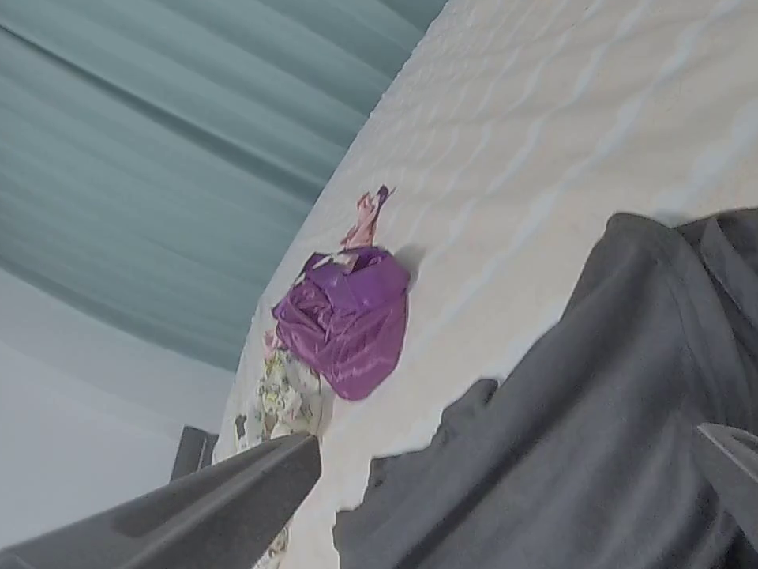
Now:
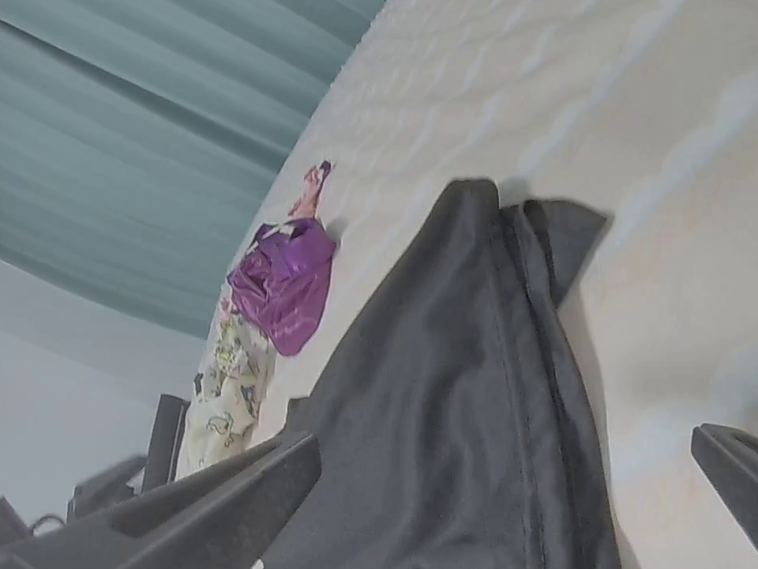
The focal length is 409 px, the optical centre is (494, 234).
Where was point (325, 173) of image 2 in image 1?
[383, 198]
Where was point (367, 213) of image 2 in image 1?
[454, 239]
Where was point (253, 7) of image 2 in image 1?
[289, 36]
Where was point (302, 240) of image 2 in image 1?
[371, 271]
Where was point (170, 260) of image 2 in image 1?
[198, 291]
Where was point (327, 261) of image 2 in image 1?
[401, 293]
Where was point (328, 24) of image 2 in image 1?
[363, 54]
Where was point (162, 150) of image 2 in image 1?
[193, 179]
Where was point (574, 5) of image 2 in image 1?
[714, 3]
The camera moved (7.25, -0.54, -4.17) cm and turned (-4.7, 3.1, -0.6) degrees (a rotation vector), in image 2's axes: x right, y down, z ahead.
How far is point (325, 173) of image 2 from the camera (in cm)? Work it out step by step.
Match in image 1: (383, 198)
Lens distortion: too large to triangulate
Depth ≈ 63.4 cm
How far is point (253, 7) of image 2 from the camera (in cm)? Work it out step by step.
Match in image 1: (289, 36)
Lens distortion: too large to triangulate
Depth ≈ 126.0 cm
